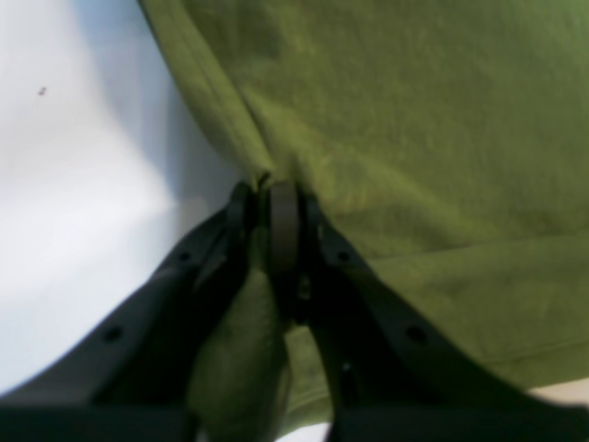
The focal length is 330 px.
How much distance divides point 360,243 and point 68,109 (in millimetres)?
127

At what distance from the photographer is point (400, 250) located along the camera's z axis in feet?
0.489

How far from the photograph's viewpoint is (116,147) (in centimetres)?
12.6

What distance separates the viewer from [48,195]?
0.397ft

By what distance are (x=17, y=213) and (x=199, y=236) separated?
85 mm

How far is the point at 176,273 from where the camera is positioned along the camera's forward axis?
2.96 inches

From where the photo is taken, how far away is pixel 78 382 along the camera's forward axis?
0.048m

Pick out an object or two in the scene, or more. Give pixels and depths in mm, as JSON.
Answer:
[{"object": "T-shirt", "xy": [453, 153], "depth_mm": 155}]

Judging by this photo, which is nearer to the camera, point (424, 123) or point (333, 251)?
point (333, 251)

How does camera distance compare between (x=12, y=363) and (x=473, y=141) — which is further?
(x=473, y=141)

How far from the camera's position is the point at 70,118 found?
0.122 m

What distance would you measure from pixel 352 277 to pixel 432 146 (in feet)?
0.330

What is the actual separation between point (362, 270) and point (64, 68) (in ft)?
0.429

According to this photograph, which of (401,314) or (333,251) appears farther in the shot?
(333,251)

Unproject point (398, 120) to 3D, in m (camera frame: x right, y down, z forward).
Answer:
(0.045, -0.044, 0.149)

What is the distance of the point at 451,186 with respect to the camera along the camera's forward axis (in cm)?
15.5

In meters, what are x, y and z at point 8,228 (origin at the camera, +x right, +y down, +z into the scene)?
(-0.109, 0.003, 0.118)

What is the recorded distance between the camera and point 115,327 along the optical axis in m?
0.060
